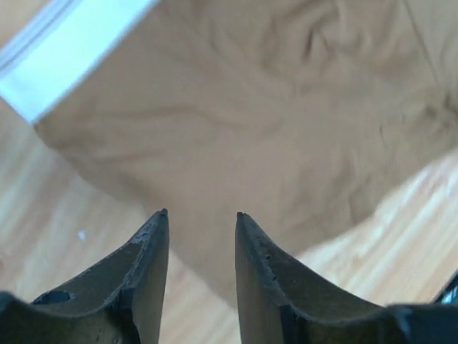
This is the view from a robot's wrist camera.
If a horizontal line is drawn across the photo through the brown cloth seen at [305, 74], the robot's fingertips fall below it.
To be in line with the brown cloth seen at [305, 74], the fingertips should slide 5.9cm right.
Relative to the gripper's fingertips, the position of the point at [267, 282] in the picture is lower.
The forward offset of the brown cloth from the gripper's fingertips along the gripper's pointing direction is 10.9cm.
